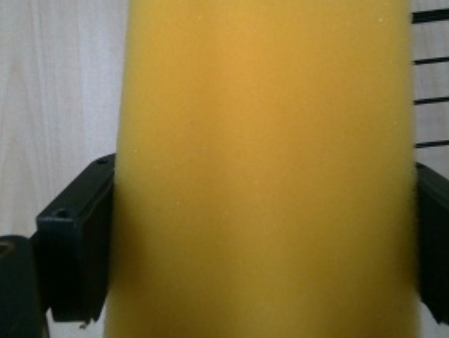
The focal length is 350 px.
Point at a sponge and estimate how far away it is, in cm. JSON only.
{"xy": [265, 147], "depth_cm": 7.2}
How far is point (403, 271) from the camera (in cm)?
7.3
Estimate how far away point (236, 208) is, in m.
0.071
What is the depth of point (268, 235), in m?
0.071
